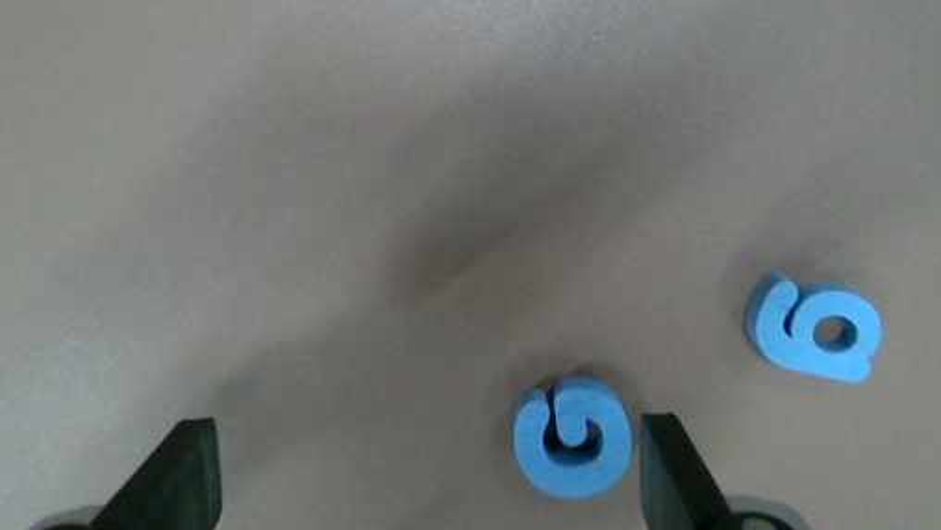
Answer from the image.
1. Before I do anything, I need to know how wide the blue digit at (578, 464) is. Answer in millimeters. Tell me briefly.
Close to 31 millimeters.
